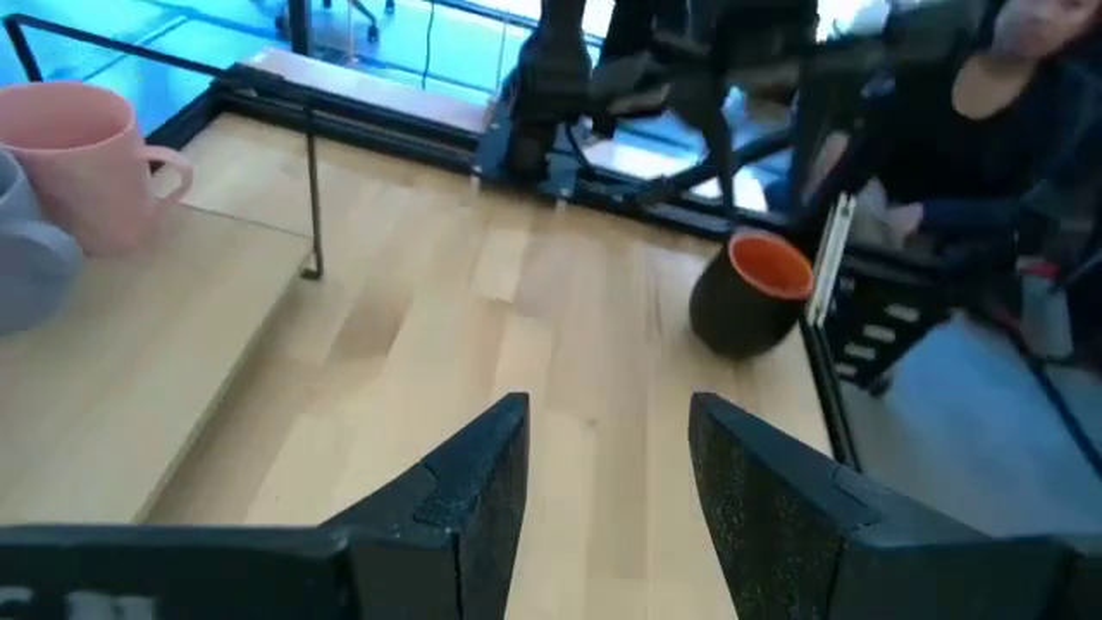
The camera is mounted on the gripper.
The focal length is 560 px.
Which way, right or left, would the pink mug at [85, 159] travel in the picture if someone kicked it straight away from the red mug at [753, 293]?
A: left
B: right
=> A
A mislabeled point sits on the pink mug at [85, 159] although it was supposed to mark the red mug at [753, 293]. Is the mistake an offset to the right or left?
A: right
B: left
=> B
